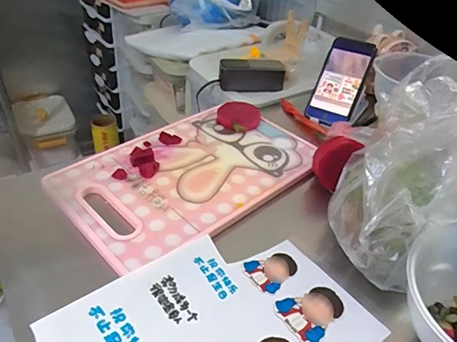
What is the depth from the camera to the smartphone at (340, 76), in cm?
70.3
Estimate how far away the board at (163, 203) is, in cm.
57.8
